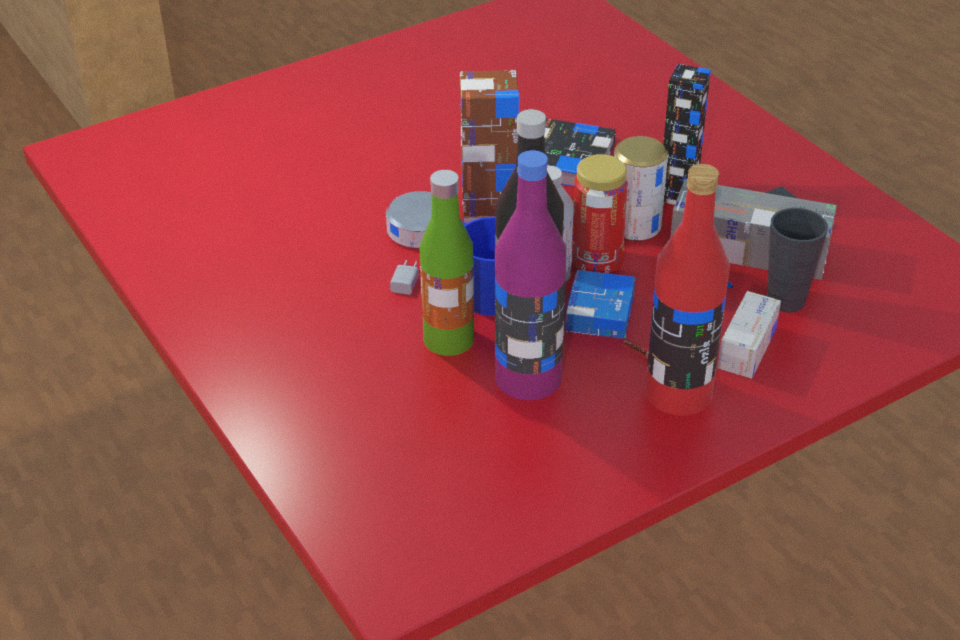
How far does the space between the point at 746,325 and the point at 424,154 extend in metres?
0.569

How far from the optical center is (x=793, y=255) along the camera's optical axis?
1670mm

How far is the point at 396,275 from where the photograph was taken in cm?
176.8

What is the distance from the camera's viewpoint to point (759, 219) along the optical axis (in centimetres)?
176.7

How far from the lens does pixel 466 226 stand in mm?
1734

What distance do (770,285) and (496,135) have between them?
383 millimetres

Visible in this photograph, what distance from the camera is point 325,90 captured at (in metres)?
2.129

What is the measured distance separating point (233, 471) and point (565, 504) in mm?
1211

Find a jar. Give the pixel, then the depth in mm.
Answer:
[599,214], 1723 mm

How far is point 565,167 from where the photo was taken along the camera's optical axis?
193.4 centimetres

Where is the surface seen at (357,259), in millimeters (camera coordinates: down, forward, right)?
(-77, 1821, -155)

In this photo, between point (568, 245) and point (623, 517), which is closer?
point (623, 517)

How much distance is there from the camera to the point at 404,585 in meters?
1.423

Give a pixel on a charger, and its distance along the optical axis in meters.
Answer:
(404, 279), 1.762 meters

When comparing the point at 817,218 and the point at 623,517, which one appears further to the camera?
the point at 817,218

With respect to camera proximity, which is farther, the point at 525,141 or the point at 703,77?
the point at 703,77

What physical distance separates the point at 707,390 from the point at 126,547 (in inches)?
49.31

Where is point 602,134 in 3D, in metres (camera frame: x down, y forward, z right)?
(-0.257, 1.994, 0.170)

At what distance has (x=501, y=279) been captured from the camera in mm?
1531
